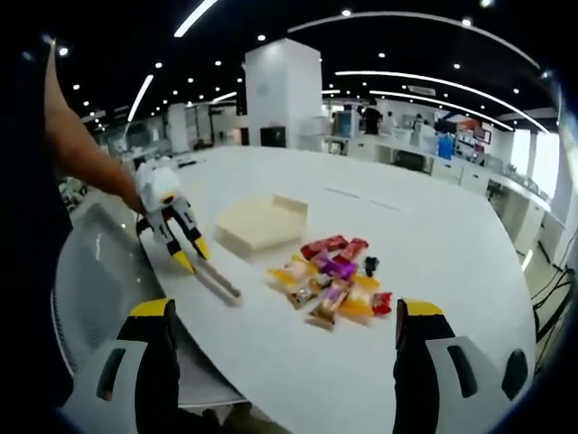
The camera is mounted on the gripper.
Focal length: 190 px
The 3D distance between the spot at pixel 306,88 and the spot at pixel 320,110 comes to 56 cm.
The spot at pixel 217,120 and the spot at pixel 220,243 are 616 cm apart.
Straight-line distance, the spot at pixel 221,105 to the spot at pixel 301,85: 358 cm.
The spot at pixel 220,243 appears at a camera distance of 40 cm.
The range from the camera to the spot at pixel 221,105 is 515 cm.
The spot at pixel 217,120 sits 528 cm from the camera.
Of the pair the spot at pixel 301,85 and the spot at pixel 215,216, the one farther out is the spot at pixel 301,85.
